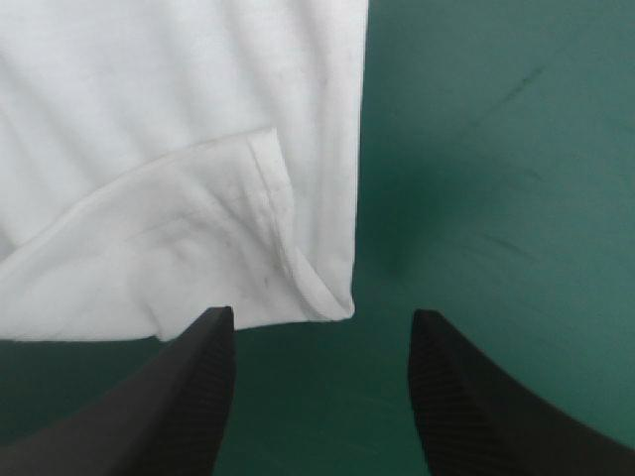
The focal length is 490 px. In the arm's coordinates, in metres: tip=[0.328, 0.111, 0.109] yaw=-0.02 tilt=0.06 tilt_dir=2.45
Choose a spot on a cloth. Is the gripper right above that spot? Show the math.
Cloth: pixel (180, 134)
Spot straight below the gripper: (325, 291)
Error right in the image ~ -0.042 m
Error up in the image ~ 0.046 m
Image right, in the arm's axes = (cos(yaw), sin(yaw)) = (cos(-0.02), sin(-0.02)) = (1.000, -0.020)
Image up, in the arm's axes = (-sin(yaw), cos(yaw)) = (0.020, 1.000)
Move = error right * image right + error up * image up = -0.042 * (1.000, -0.020) + 0.046 * (0.020, 1.000) = (-0.041, 0.047) m
New position = tip + move = (0.328, 0.111) + (-0.041, 0.047) = (0.287, 0.158) m
Distance to move = sqrt((-0.041)**2 + 0.047**2) = 0.062 m
Lined up (within 0.02 m)? 0.062 >= 0.02, so no
